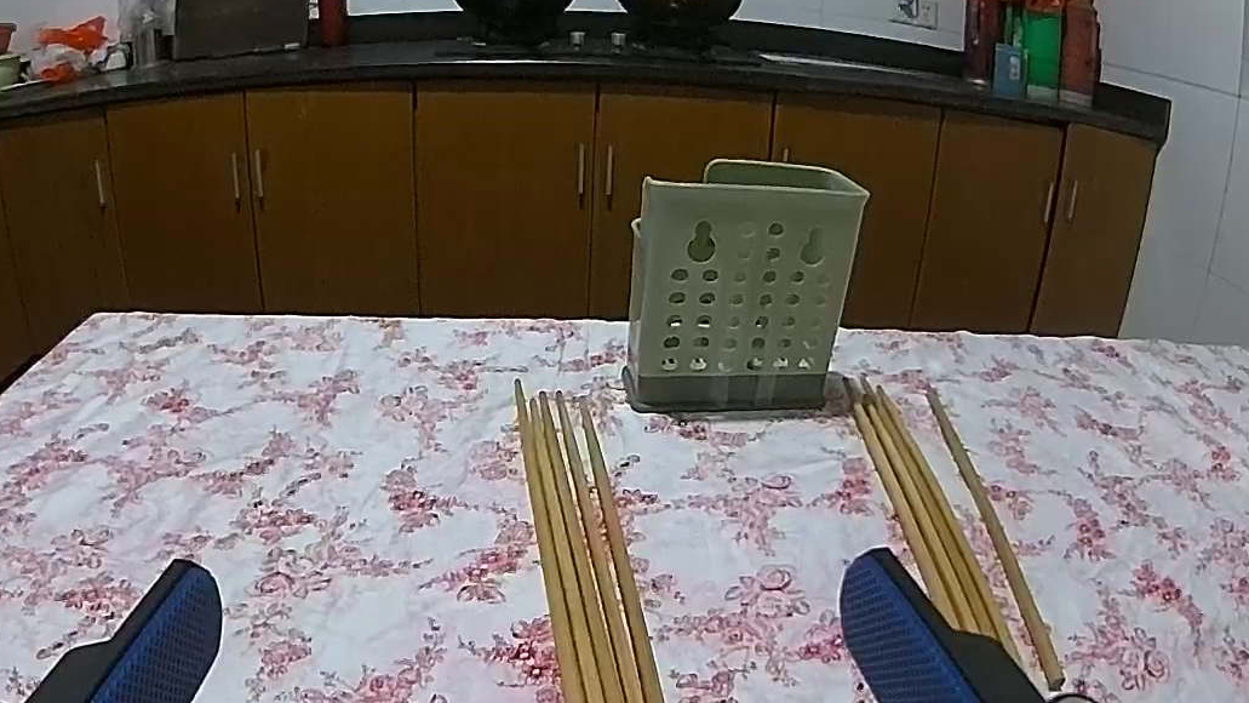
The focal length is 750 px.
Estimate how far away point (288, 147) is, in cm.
154.3
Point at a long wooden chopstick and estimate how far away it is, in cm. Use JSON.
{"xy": [605, 487], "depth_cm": 38.2}
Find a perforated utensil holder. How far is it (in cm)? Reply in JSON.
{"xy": [739, 279], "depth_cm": 42.6}
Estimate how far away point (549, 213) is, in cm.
160.1
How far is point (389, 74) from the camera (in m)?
1.484
